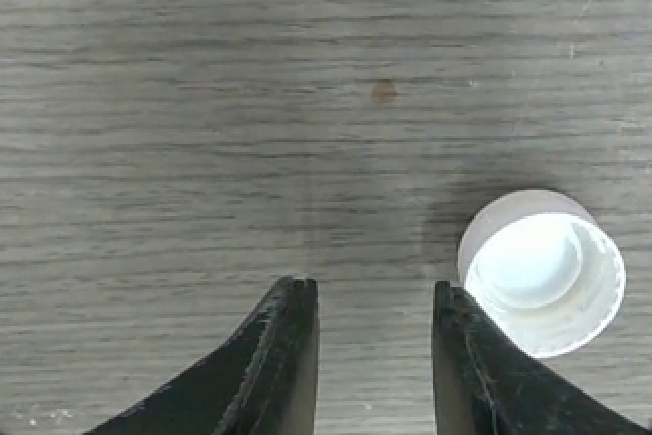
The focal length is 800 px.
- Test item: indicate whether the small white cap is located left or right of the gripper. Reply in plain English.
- Pretty sure it's right.
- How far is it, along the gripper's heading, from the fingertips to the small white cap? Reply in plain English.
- Looks like 1 centimeter.
